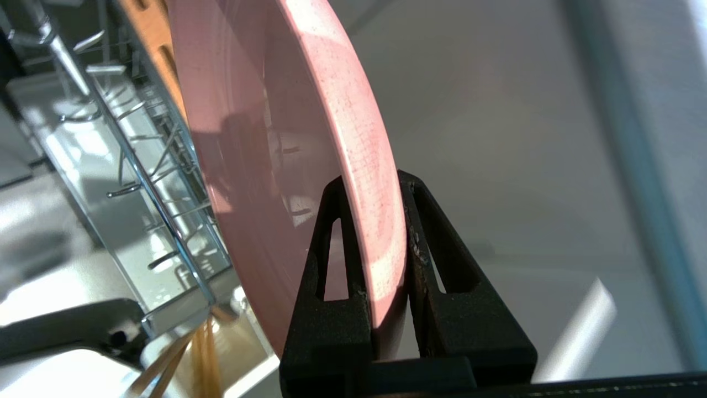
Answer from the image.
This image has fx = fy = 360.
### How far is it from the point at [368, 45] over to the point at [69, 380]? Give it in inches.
They're about 23.0 in apart.

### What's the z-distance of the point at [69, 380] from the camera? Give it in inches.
19.2 in or so.

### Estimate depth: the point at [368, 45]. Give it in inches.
Roughly 15.8 in.

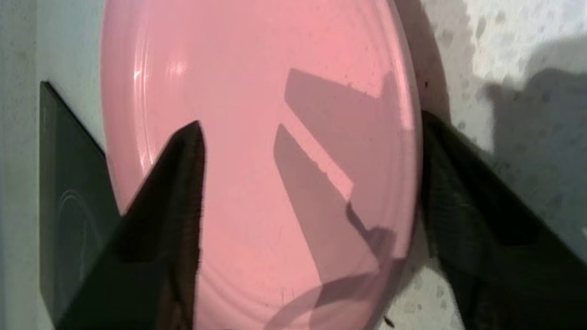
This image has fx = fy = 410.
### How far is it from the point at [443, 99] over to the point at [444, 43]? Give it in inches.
They're about 0.7 in apart.

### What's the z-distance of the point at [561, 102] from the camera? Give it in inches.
4.1 in or so.

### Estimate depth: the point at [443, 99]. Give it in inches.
Roughly 5.1 in.

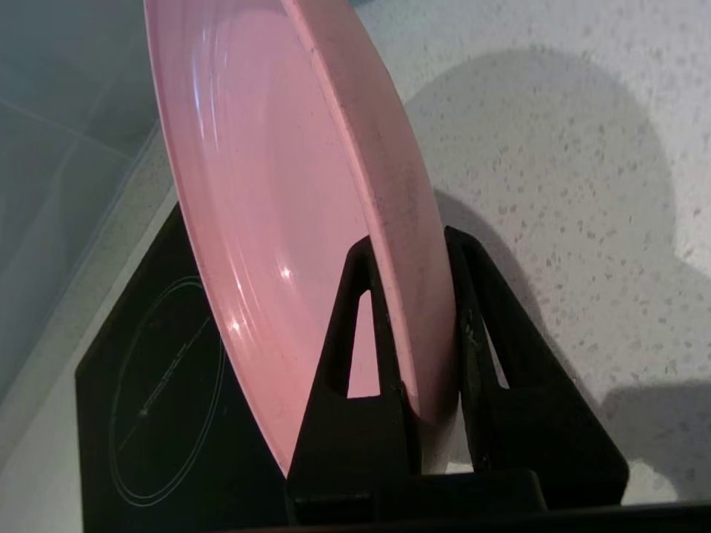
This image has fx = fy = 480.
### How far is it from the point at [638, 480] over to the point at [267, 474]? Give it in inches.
They're about 8.4 in apart.

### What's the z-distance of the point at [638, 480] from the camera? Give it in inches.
6.6 in or so.

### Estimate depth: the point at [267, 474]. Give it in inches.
Roughly 11.9 in.

